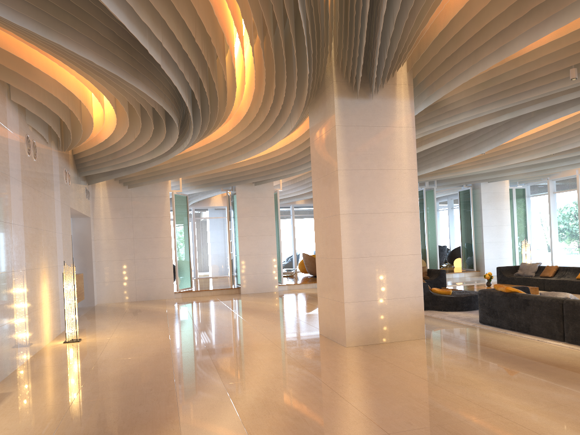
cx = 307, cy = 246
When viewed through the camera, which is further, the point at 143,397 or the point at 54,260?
the point at 54,260

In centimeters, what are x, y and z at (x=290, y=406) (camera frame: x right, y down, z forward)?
(-15, 145, 455)

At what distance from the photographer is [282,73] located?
7408 millimetres

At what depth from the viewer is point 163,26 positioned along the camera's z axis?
5.22 m

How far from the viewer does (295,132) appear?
1150 cm

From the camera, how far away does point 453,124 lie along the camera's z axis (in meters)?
9.07

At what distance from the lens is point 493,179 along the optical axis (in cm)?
1831

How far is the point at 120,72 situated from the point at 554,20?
4.72m

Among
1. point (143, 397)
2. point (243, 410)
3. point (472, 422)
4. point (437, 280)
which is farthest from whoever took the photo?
point (437, 280)

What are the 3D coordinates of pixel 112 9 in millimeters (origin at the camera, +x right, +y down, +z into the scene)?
(-1645, -2007, 4251)

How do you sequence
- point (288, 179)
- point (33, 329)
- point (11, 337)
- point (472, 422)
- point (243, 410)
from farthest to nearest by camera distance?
point (288, 179) → point (33, 329) → point (11, 337) → point (243, 410) → point (472, 422)

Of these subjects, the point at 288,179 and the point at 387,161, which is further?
the point at 288,179

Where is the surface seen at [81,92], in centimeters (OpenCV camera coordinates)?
(-359, -245, 797)

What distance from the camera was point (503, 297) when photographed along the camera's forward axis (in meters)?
7.73

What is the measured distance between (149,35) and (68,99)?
11.7ft

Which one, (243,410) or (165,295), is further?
(165,295)

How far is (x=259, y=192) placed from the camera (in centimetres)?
1649

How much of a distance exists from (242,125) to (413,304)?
5.13m

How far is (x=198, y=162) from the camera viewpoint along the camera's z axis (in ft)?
41.8

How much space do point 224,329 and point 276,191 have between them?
8574mm

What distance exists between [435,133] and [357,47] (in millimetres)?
5518

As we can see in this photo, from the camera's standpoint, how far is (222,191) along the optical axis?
16605 mm

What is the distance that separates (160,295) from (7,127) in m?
9.58
